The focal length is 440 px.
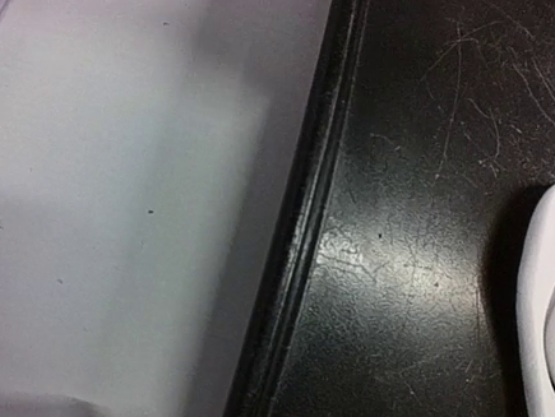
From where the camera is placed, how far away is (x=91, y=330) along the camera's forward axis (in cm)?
10.7

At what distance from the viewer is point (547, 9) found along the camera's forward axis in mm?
158

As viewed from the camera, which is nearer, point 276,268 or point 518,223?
point 276,268

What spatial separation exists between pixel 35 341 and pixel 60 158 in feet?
0.172

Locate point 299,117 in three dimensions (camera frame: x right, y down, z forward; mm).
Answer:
(7, -27, 127)

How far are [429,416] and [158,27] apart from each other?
0.487ft

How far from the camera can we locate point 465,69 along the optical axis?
0.142 m

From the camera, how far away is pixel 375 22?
0.137 metres

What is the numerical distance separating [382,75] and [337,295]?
70 millimetres

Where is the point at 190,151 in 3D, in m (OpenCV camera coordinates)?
(-0.024, -0.016, 0.119)

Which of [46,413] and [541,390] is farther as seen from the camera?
[541,390]

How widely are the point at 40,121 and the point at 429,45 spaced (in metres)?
0.129

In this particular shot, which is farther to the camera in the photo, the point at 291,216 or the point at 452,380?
the point at 452,380

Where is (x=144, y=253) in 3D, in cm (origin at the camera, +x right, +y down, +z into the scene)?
(-3.6, 1.2, 11.3)

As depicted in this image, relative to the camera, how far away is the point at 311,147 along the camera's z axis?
10.8 centimetres

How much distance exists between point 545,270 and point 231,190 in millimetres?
110

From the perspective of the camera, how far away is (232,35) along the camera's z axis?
126 mm

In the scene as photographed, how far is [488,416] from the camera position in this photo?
0.128 m

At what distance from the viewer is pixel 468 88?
14.1 cm

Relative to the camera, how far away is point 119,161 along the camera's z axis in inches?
4.51

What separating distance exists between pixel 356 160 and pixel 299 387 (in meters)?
0.068
